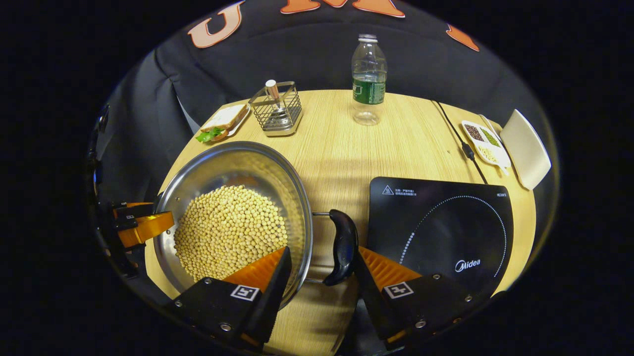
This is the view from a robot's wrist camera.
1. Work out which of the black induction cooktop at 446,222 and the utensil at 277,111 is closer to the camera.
the black induction cooktop
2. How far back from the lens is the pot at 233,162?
19.8 centimeters
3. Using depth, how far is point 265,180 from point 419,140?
29.0 centimeters
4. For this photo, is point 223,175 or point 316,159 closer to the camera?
point 223,175
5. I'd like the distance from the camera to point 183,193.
19.0 centimeters
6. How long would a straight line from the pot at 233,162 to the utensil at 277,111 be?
15.9 centimeters
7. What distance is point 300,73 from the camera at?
36.6 centimeters
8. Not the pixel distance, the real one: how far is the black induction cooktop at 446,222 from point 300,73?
52.1 centimeters
